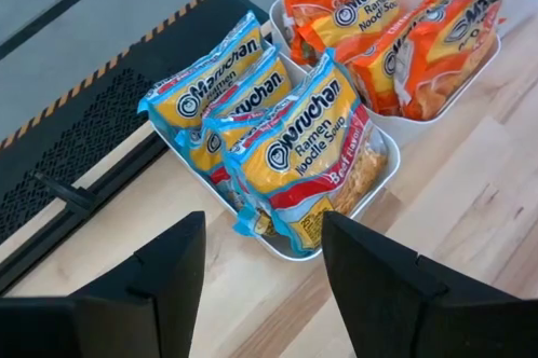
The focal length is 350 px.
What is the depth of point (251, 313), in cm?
33.2
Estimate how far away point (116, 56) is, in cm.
152.9
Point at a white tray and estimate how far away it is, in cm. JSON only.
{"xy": [277, 244], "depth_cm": 28.7}
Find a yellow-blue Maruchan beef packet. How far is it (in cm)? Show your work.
Location: (176, 100)
Opposite edges: (156, 126), (259, 24)
Span in the image = sqrt((259 - 156)^2 + (126 - 24)^2) = 145 px
True span ≈ 13.4 cm
Depth = focal length * true span / span in the image = 350 * 13.4 / 145 = 32.3 cm
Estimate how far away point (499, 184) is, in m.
0.362
